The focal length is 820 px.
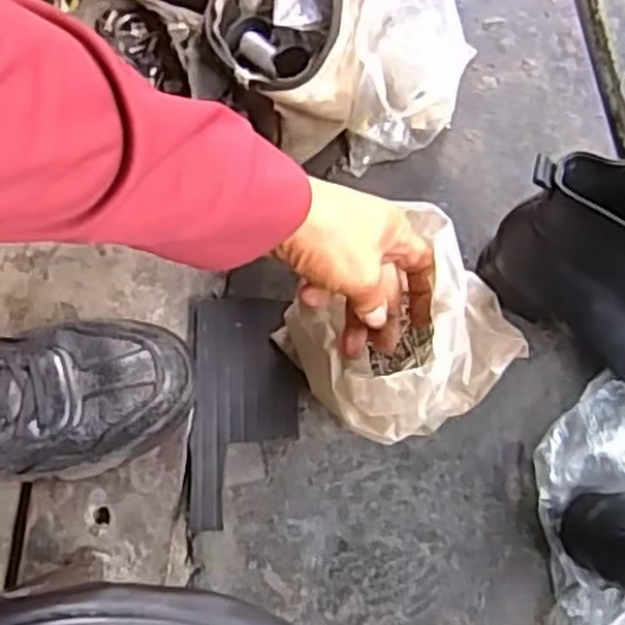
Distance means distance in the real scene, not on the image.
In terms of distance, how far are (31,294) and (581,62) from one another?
0.447 metres

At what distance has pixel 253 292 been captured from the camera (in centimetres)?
59.8

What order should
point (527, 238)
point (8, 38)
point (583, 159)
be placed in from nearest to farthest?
point (8, 38) → point (583, 159) → point (527, 238)

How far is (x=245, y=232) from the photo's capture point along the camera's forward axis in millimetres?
420

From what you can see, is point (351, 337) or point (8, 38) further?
point (351, 337)

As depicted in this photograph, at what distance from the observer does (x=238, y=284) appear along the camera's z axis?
0.603 meters

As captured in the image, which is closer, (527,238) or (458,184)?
(527,238)

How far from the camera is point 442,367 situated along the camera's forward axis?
47.4 cm

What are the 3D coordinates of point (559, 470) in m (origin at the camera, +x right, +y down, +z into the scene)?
(0.170, 0.109, 0.556)

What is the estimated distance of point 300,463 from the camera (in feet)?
1.888

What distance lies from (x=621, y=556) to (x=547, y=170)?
9.54 inches

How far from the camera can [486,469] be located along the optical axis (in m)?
0.571

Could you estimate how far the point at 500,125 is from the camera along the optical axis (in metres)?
0.614

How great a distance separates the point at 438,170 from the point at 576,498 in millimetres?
255

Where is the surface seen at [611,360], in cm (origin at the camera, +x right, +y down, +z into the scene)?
(20.6, 3.3, 55.4)

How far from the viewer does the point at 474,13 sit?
626 mm

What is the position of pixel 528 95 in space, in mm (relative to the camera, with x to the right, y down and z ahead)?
(167, -167, 620)

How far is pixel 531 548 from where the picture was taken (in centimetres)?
56.2

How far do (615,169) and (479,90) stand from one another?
17.8 cm

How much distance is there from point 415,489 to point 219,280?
0.673 feet

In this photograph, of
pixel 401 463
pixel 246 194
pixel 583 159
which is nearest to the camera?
pixel 246 194

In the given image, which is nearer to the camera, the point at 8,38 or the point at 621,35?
the point at 8,38

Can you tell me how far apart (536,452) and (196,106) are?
346mm
